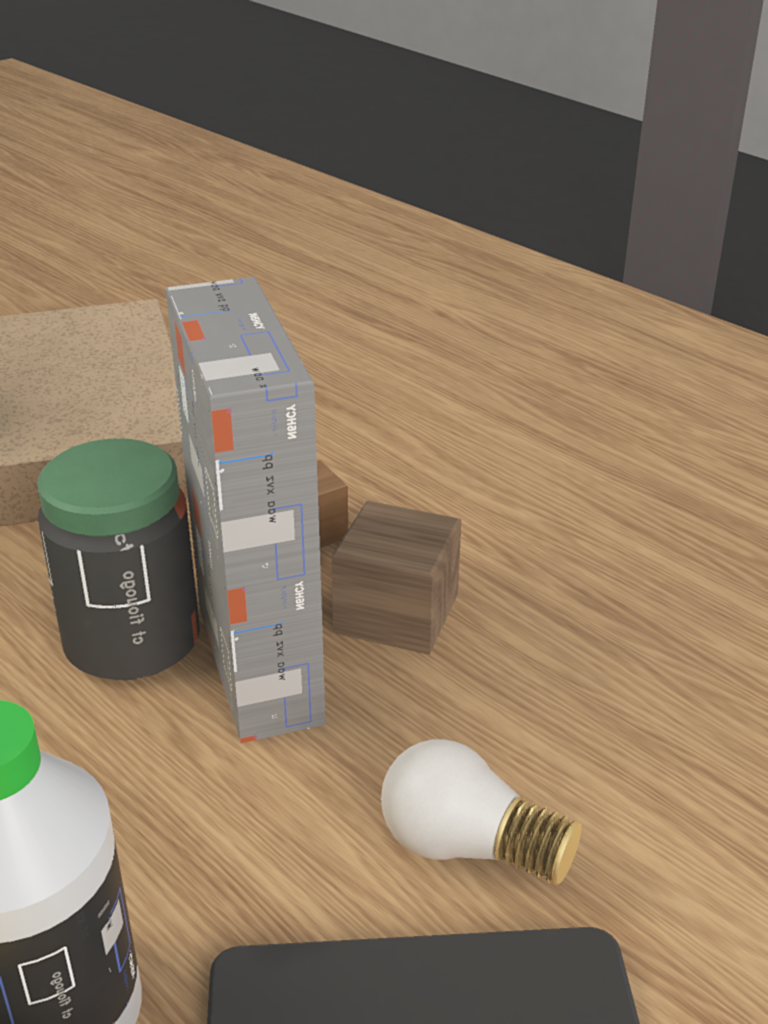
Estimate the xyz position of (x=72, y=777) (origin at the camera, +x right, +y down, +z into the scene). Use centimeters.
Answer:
(-9.7, 8.3, 38.3)

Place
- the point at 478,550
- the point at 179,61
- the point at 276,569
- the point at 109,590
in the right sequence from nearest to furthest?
the point at 276,569
the point at 109,590
the point at 478,550
the point at 179,61

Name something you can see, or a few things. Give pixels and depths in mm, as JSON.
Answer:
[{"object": "cube", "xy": [396, 576], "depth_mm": 568}, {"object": "jar", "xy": [119, 558], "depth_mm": 528}]

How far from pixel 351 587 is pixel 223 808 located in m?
0.12

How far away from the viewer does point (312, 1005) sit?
42.6 centimetres

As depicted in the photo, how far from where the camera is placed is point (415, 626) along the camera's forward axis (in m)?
0.58

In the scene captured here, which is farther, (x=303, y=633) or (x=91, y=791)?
(x=303, y=633)

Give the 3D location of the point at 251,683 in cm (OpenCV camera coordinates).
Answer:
(-5.6, 7.3, 52.2)

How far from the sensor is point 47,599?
2.047 ft

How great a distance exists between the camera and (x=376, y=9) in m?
4.29

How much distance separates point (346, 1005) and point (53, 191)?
0.87 m

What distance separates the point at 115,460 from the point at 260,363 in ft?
0.39

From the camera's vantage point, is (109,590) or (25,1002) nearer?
(25,1002)

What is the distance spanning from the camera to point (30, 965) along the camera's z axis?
0.37 m

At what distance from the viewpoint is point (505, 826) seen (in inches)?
18.21

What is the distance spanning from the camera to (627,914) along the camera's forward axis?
1.534ft

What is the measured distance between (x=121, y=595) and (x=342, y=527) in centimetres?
15.6

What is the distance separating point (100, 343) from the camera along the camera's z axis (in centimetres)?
77.2
